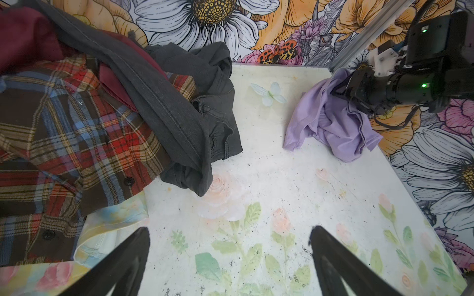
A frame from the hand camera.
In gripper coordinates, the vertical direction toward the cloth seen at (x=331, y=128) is down.
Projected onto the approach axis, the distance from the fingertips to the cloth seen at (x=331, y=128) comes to 0.340 meters.
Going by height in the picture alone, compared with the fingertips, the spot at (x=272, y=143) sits higher.
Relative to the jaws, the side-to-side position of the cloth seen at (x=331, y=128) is 0.267 meters to the right.
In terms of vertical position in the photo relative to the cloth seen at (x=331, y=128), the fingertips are further down.
